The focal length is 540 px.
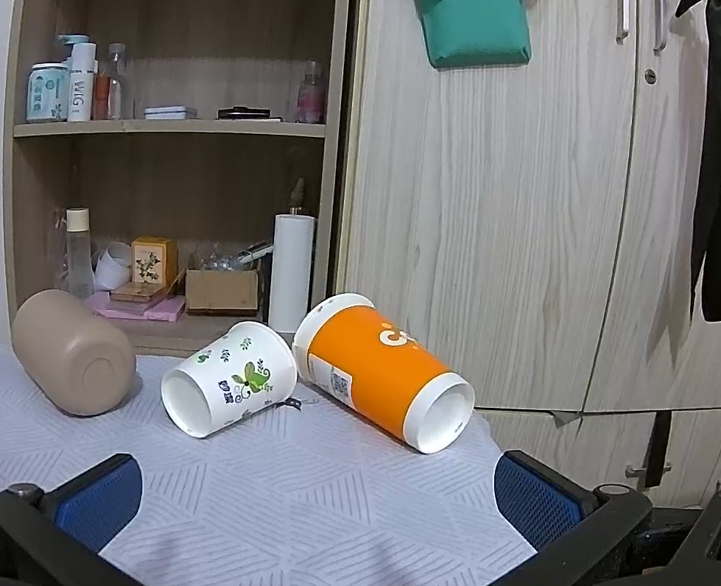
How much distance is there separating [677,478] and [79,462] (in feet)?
2.961

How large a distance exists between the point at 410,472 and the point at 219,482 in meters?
0.117

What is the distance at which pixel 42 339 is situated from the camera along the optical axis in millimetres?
328

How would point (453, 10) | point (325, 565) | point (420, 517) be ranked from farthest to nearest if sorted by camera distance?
1. point (453, 10)
2. point (420, 517)
3. point (325, 565)

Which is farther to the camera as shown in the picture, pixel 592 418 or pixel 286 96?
pixel 286 96

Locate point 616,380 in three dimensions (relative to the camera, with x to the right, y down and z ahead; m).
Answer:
(0.366, 0.118, 0.715)

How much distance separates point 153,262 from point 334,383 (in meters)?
0.561

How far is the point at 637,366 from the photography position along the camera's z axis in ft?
2.342

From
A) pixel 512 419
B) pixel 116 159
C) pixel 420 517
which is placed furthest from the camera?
pixel 116 159

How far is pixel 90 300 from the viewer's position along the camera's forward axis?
79.0 cm

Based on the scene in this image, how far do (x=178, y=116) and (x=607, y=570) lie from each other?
786 millimetres

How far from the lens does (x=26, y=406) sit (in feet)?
1.082

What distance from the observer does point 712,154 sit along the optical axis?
1.837 ft

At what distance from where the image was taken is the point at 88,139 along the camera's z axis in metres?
0.839

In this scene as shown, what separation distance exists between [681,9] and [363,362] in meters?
0.634

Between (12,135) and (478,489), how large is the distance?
0.698m

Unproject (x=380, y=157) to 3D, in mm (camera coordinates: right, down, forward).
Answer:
(24, -155, 615)

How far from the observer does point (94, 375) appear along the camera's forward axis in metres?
0.324

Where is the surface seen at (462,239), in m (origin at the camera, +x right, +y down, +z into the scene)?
(0.122, -0.064, 0.645)

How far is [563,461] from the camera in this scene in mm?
738

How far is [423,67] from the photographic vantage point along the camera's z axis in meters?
0.592

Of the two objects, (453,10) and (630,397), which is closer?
(453,10)

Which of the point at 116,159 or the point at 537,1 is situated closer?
the point at 537,1
